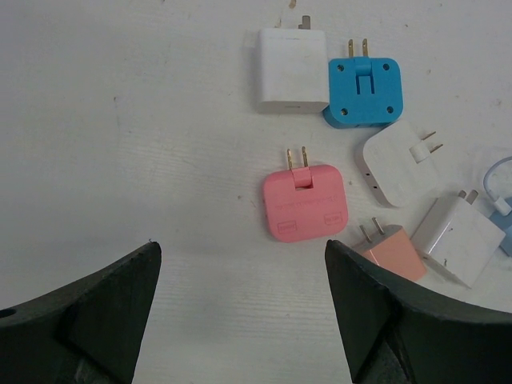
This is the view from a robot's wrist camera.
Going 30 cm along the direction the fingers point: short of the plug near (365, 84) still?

No.

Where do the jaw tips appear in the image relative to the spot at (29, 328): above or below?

Above.

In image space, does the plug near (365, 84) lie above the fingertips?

Yes.

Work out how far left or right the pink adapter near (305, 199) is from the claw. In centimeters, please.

right: 4.3

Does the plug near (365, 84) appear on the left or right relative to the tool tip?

right

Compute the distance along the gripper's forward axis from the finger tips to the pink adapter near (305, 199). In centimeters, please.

7.7

